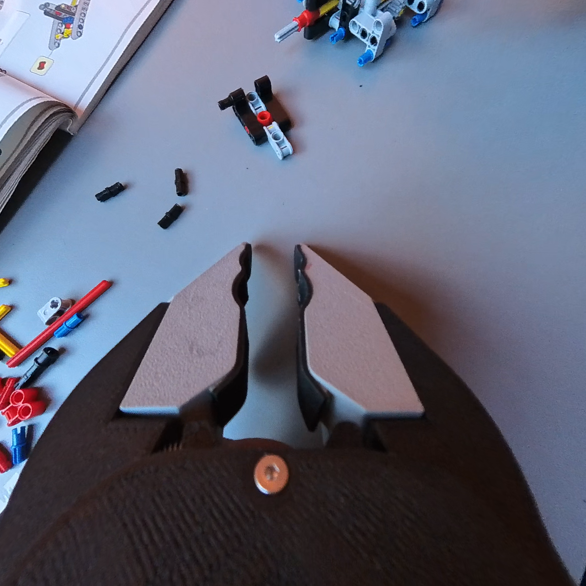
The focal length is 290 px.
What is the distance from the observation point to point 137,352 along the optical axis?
7.5 cm

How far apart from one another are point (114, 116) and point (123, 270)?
0.105 metres

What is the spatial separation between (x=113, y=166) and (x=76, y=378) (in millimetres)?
123

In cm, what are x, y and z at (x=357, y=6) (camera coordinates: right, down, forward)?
(3.7, -16.7, 15.8)

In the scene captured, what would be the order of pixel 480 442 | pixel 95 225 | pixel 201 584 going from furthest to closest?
pixel 95 225 → pixel 480 442 → pixel 201 584

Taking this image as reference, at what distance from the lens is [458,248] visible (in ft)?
0.503

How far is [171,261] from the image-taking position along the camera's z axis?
15.4 centimetres

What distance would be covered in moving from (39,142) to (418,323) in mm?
235

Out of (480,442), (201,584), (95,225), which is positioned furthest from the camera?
(95,225)

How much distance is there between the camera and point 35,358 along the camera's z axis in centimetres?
13.8

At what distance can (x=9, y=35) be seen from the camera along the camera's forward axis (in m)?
0.176

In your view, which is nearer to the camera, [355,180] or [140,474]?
[140,474]

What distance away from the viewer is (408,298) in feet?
0.490

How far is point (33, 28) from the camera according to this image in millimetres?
178

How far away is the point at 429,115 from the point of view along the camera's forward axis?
0.548ft

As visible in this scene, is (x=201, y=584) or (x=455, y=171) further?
(x=455, y=171)

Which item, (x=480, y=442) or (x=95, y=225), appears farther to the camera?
(x=95, y=225)

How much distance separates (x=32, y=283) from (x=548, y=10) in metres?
0.352

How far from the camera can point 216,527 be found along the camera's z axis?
46 mm

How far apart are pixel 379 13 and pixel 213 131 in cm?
11.9

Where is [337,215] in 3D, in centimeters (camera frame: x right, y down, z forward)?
(2.4, -4.4, 15.7)

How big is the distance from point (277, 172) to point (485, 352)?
0.464 ft

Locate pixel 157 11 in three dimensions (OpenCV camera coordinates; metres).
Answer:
(-0.096, -0.199, 0.182)
